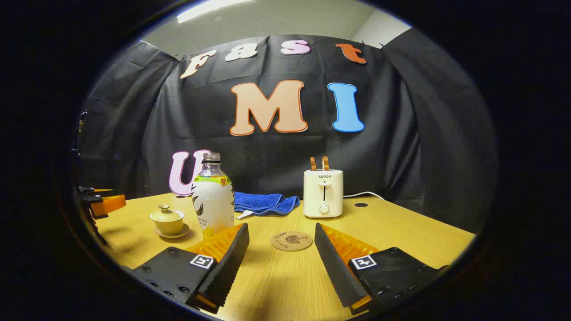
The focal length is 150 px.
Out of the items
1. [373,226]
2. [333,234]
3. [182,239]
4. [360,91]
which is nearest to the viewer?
[333,234]

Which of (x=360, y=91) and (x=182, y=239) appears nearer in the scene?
(x=182, y=239)

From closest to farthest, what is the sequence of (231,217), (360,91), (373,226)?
(231,217)
(373,226)
(360,91)

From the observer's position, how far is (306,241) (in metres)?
0.275

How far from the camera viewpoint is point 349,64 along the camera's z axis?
704 millimetres

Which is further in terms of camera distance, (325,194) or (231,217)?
(325,194)

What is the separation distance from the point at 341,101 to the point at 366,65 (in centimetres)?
53.2

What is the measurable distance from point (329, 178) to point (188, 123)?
2.988 feet

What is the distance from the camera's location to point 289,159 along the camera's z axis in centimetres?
71.6

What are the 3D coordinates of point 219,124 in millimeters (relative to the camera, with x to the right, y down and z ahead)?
(-365, -248, 709)

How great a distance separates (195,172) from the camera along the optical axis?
2.343 ft

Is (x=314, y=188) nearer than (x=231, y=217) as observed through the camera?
No

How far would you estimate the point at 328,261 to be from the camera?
89mm

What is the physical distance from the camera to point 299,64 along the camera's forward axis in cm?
67.5

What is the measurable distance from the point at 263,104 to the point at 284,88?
15.7 cm

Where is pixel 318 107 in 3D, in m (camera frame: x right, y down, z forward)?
(0.174, -0.336, 0.695)

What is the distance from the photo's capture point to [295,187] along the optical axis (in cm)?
72.2

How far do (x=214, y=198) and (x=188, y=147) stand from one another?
2.661 feet

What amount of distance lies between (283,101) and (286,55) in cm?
42.3

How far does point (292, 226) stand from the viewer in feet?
1.218

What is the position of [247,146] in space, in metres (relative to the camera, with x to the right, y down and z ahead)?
(-0.191, -0.099, 0.709)

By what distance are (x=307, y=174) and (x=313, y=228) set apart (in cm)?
19.1

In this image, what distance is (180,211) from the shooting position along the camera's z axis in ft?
1.338
